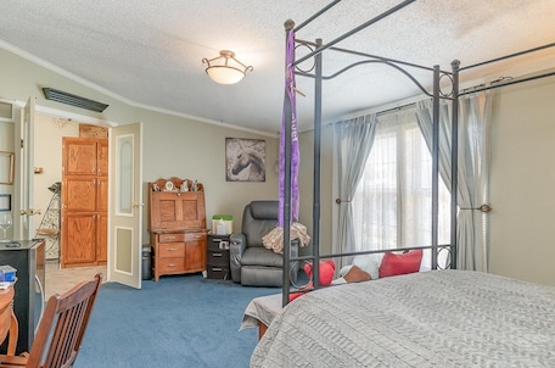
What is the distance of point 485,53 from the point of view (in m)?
2.73

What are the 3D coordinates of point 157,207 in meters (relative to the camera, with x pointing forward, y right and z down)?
(4.68, -1.82, 0.36)

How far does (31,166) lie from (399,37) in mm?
3393

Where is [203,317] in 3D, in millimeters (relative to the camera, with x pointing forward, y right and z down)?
(3181, -762, 1354)

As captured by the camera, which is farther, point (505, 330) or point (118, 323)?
point (118, 323)

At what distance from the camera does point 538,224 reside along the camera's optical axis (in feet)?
9.15

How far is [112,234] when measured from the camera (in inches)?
170

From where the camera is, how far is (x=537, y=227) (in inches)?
110

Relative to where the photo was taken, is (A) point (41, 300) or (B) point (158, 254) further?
(B) point (158, 254)

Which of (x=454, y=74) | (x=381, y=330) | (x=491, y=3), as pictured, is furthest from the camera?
(x=454, y=74)

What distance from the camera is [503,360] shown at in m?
1.07

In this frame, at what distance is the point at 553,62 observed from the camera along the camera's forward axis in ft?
9.10

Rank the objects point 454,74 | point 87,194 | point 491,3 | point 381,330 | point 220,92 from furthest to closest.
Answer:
point 87,194 → point 220,92 → point 454,74 → point 491,3 → point 381,330

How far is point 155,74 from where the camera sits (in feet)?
11.6

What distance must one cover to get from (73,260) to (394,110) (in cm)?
540

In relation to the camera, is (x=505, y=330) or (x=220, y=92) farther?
(x=220, y=92)

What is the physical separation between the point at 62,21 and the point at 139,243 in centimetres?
256

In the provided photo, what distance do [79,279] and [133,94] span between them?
2.79 metres

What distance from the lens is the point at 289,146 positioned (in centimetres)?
187

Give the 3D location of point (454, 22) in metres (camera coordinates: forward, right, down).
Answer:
(2.29, 1.10, -1.02)

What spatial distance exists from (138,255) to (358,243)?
2841 mm

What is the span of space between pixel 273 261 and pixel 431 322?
3106mm

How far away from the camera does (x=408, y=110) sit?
12.5 ft
